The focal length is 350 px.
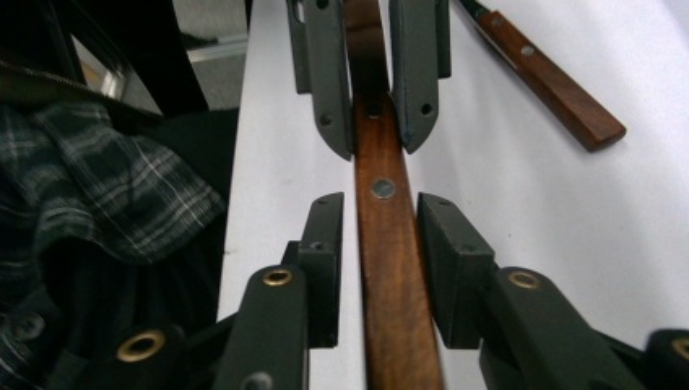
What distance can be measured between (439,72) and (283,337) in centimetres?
7.9

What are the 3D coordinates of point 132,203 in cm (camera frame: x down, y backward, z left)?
(0.7, -24.9, 15.0)

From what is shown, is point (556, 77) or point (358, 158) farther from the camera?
point (556, 77)

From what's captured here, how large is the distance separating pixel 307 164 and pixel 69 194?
157 millimetres

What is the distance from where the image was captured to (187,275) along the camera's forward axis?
25.5 cm

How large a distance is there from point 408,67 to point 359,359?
111mm

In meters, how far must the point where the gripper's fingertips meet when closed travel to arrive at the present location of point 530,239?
0.081

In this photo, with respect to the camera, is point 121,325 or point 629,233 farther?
point 121,325

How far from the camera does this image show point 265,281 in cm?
6.2

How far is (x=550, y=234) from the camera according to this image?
0.491 ft

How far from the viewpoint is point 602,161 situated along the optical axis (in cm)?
16.0

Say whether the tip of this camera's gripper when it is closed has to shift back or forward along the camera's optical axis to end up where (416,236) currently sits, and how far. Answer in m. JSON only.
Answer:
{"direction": "back", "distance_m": 0.039}

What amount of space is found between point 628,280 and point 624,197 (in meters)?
0.037

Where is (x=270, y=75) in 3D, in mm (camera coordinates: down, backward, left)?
(-74, -219, 46)

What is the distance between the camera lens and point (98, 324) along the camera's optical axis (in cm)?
22.9

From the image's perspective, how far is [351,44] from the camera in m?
0.100

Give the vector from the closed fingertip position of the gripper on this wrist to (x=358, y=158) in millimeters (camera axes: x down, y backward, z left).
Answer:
(-15, 27, 5)

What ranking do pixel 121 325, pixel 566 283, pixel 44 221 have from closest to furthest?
pixel 566 283 → pixel 44 221 → pixel 121 325

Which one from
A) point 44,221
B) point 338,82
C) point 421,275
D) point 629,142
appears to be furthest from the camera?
point 44,221

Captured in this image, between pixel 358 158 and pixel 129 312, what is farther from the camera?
pixel 129 312

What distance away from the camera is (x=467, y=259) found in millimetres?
65

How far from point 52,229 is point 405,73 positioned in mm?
214

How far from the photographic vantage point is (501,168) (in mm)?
167

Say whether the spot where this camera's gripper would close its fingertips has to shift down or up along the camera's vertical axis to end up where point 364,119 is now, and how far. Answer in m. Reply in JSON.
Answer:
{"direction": "up", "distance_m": 0.025}

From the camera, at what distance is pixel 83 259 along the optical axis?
0.235 m

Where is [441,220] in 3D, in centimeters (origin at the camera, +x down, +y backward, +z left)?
(0.5, -7.5, -2.1)

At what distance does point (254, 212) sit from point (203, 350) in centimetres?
12.1
